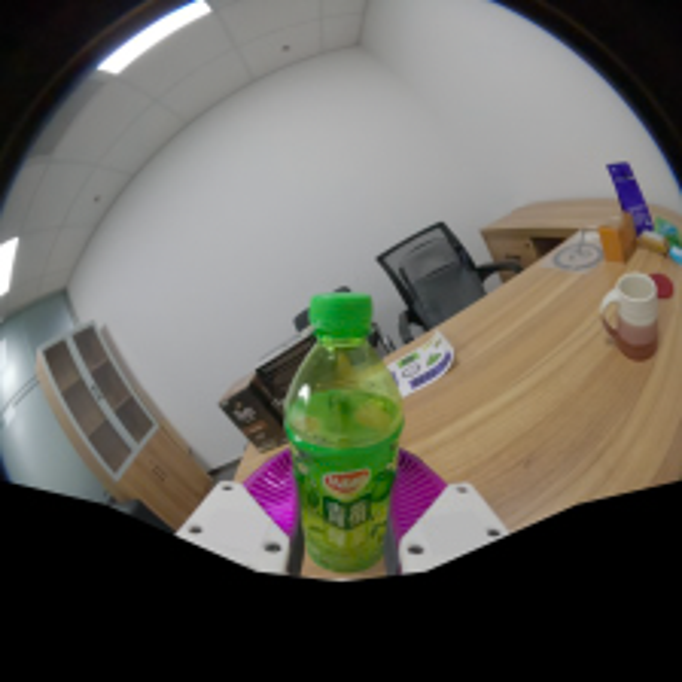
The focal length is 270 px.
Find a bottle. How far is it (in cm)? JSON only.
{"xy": [345, 436], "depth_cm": 9.1}
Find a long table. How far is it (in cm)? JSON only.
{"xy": [534, 382], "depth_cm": 26.9}
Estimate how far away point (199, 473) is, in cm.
197.6
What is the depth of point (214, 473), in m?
2.116
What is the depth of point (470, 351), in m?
0.420
